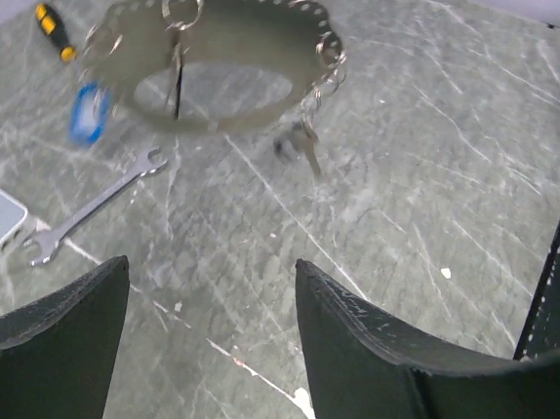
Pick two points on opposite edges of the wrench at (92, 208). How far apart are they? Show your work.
Physical size ~ 14.0 cm
Opposite edges: (39, 249), (152, 163)
Size in the image = sqrt((152 - 39)**2 + (249 - 163)**2) = 142 px
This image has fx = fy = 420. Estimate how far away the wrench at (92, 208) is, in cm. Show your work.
Depth = focal length * physical size / size in the image = 420 * 14.0 / 142 = 41.4 cm
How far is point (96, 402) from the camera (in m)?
0.11
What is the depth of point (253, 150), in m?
0.46
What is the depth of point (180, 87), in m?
0.50
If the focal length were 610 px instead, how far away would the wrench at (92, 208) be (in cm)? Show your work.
Depth = focal length * physical size / size in the image = 610 * 14.0 / 142 = 60.1 cm
